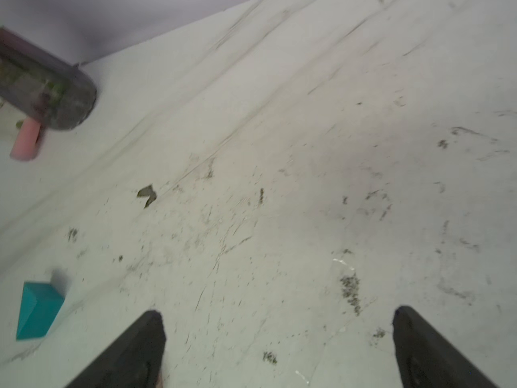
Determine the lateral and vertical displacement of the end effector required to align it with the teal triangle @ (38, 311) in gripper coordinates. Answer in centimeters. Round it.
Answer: Move 26cm left and 18cm down.
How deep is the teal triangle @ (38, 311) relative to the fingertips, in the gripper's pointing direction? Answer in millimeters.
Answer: 139mm in the pointing direction.
